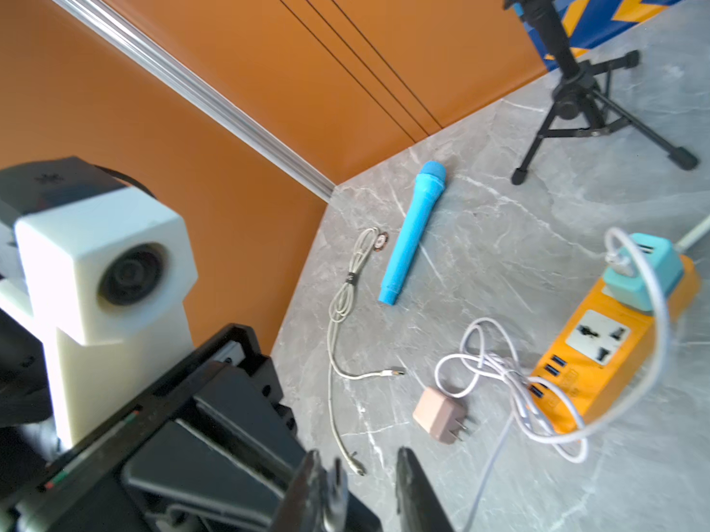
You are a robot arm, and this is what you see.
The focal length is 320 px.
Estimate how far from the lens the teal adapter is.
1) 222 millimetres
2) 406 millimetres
1
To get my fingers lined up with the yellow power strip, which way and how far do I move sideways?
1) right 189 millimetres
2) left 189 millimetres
1
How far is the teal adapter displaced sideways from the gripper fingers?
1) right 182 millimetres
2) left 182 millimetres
1
